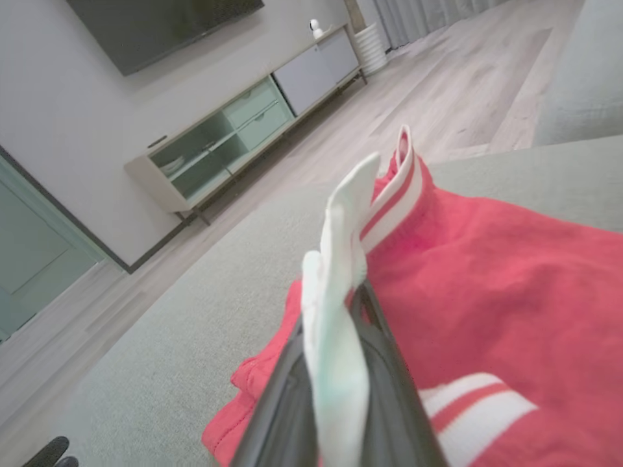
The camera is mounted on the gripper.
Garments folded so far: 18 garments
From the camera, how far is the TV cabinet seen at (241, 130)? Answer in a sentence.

The camera is 2.10 metres from the TV cabinet seen at (241, 130).

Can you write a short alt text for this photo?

A wrist camera view of a gripper at a red cloth with white stripes on a grey surface, in a living room.

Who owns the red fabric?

The photo can't show who owns it, so I can't tell.

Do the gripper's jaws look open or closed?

The jaws look closed, with white fabric between or in front of them.

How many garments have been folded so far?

So far, 18 garments have been folded.

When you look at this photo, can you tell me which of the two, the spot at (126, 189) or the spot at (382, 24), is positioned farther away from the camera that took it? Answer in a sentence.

The spot at (382, 24) is the more distant one.

